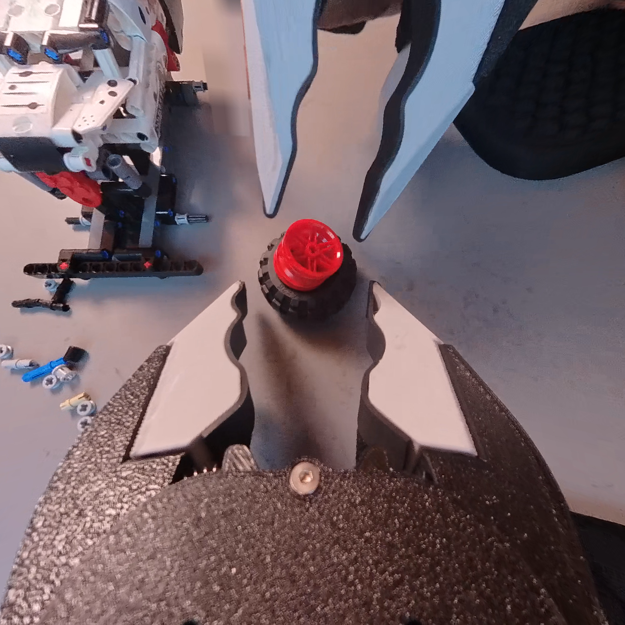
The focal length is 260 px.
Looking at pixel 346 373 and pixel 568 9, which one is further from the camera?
pixel 568 9

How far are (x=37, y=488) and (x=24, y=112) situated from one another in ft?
0.59

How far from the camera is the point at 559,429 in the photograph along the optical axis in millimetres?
141

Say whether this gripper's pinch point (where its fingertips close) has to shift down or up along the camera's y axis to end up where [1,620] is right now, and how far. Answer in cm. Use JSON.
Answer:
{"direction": "down", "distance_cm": 6.1}

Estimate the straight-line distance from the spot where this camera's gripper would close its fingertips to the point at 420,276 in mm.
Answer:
72

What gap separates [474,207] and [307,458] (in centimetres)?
19.4

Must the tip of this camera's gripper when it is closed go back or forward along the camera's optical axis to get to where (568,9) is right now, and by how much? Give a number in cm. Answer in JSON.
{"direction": "forward", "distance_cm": 8.6}

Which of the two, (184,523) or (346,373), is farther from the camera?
(346,373)

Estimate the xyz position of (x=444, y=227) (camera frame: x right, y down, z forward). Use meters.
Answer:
(0.090, -0.058, 0.178)

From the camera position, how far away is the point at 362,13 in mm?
120

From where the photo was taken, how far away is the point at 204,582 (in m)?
0.04

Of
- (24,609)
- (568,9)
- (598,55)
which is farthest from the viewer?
(568,9)

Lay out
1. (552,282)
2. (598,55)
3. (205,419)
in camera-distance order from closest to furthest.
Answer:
1. (205,419)
2. (552,282)
3. (598,55)

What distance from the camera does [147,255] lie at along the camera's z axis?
0.15 metres

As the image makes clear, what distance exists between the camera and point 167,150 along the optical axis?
0.19 m

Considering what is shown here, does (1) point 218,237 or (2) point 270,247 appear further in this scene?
(1) point 218,237

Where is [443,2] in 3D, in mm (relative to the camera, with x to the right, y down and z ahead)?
(39, -93, 79)

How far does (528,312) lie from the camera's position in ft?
0.53

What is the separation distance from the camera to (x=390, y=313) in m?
0.11

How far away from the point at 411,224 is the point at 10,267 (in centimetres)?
27.0

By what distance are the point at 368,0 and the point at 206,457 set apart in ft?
0.61

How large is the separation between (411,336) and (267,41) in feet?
0.35

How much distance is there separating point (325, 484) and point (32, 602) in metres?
0.05

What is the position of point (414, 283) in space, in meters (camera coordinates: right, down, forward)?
(0.065, -0.019, 0.167)

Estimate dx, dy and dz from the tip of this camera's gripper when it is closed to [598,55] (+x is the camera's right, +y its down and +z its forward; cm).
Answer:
(21.1, -17.6, 4.1)

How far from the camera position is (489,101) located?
0.608 feet

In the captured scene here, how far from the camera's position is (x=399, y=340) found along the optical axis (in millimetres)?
94
